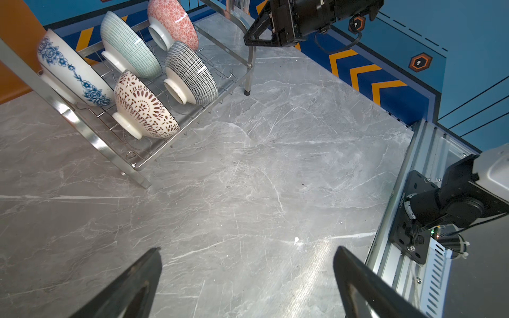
For my lab report, what is the width of the white patterned bowl seen at (142, 114), in centimetres? Number only.
7

